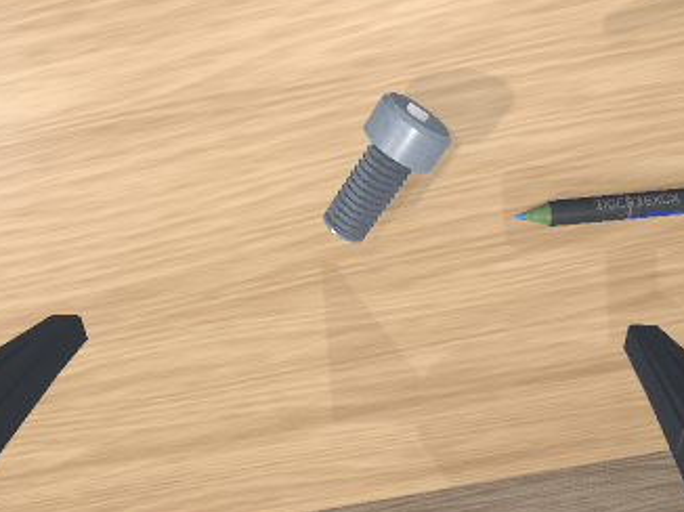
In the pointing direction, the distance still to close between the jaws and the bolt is 84 millimeters.
